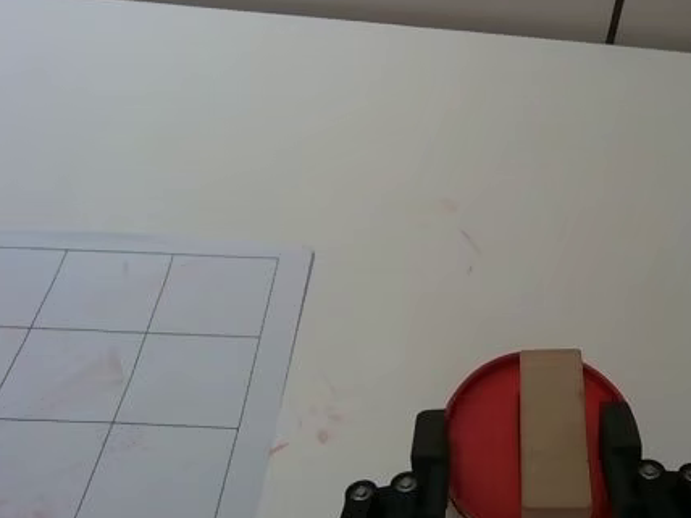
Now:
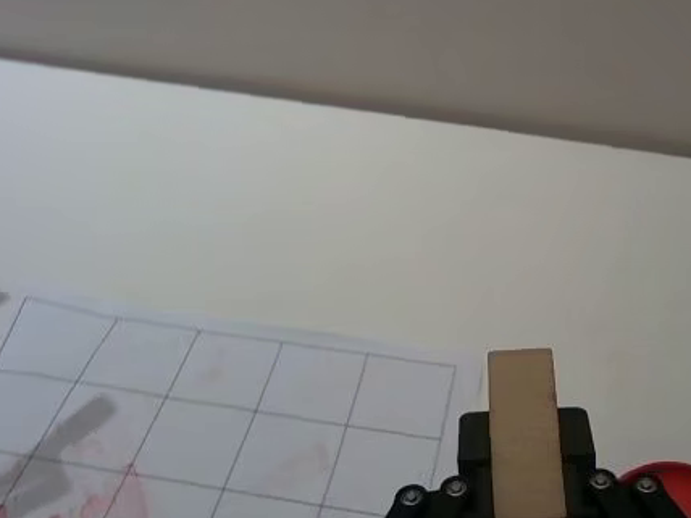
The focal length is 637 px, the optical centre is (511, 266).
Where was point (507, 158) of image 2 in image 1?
[342, 46]
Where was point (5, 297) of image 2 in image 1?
out of view
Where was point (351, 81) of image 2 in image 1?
out of view
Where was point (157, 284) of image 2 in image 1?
out of view
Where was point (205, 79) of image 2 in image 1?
out of view
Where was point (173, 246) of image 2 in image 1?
out of view
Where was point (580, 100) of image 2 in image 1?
out of view
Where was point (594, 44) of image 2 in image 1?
out of view
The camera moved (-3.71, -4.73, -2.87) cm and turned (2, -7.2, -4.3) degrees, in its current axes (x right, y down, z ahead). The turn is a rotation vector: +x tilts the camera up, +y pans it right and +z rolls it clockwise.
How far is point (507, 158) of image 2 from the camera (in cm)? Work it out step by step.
Match in image 1: (342, 46)
Lens distortion: small
With the camera's turn undone = (342, 46) rotated by (-2, 7.2, 4.3) degrees = (442, 67)
Shift in y = 67 - 158 = -91 px
Pixels from centre = 67 - 266 = -199 px
Depth = (focal length * move down - pixels from centre * move ahead) / shift = (637 * (-4.73) - (-199) * (-2.87)) / (-91) = (-3013.01 - 571.13) / (-91) = -3584.14 / (-91) = 39.4 cm
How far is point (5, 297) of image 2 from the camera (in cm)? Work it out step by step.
Match in image 1: out of view, so can't triangulate
Estimated depth ~ 33.3 cm
